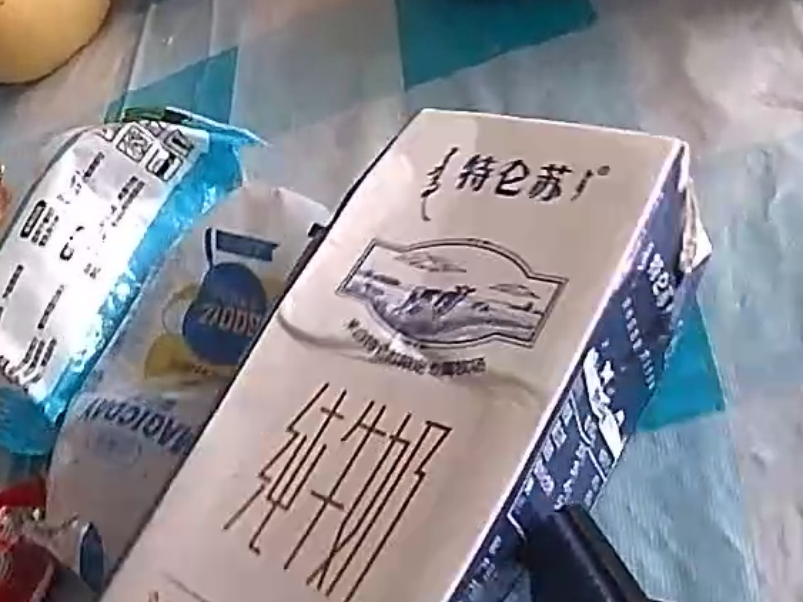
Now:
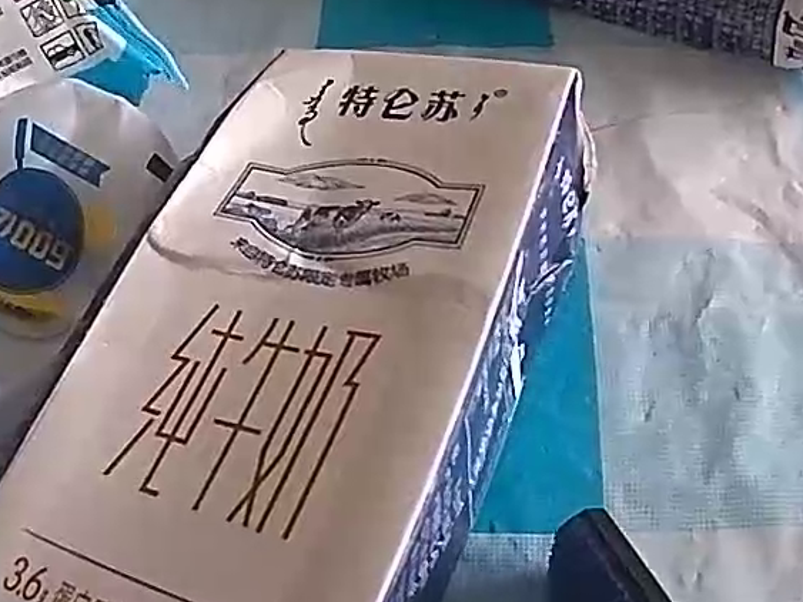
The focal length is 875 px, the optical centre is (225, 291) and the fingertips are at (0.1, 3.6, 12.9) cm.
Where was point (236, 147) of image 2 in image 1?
[361, 222]
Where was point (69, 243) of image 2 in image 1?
[258, 315]
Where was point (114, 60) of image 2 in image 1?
[207, 154]
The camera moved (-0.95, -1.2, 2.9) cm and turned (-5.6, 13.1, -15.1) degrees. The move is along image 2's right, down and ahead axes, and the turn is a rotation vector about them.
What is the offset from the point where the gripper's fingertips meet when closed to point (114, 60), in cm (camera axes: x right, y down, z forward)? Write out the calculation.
Same point in image 1: (207, 154)
Lens distortion: too large to triangulate
Depth by eye ≈ 17.3 cm
Right of the camera ≈ -2.3 cm
Down from the camera ≈ -4.7 cm
From the fingertips = (right, down, depth) − fingertips = (-2.3, -4.7, 17.3) − (0.1, 3.6, 12.9) = (-2.4, -8.3, 4.4) cm
Would closing now pinch that exact spot? no
